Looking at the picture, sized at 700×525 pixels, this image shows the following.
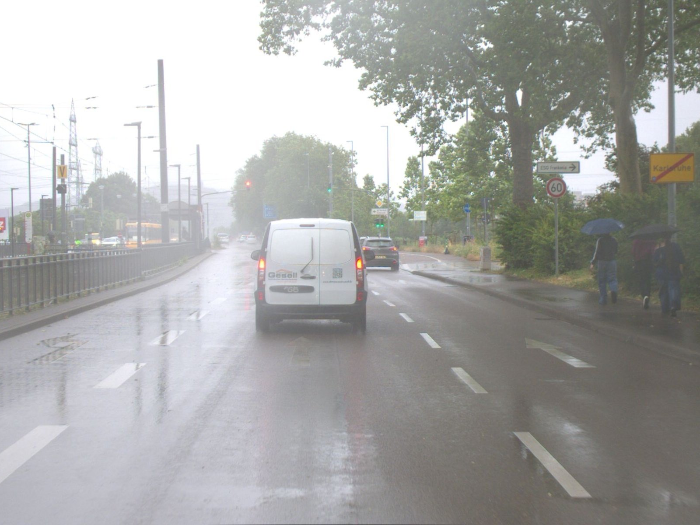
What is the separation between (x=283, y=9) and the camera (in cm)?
5181

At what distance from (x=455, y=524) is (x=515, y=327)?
57.1ft

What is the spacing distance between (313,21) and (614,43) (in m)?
13.5

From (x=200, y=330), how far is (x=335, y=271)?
7.87 ft

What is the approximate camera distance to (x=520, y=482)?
27.0ft

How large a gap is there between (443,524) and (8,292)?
59.0 ft

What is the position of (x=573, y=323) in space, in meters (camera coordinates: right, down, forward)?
(3.79, 1.03, 25.46)

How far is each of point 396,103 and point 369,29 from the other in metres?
8.98

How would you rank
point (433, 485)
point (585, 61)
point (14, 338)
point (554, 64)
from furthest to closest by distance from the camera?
point (554, 64)
point (585, 61)
point (14, 338)
point (433, 485)

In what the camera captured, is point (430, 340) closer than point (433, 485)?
No

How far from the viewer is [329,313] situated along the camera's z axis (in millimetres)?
22790

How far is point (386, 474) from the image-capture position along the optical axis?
27.6 feet

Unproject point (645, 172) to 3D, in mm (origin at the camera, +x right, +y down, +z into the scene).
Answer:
(7061, -2129, 35906)

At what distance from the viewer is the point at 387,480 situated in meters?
8.28

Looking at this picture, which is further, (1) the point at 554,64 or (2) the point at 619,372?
(1) the point at 554,64

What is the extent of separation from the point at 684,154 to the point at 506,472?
22762mm

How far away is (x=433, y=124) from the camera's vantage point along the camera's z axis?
59289mm

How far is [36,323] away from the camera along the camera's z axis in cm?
2274

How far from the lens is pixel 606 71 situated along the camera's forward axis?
128ft

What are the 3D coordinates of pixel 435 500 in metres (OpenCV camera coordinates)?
(0.44, 1.21, 7.68)

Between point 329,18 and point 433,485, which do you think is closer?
point 433,485

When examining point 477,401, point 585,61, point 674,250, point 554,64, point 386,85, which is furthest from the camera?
point 386,85

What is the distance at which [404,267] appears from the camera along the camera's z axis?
63.2 meters
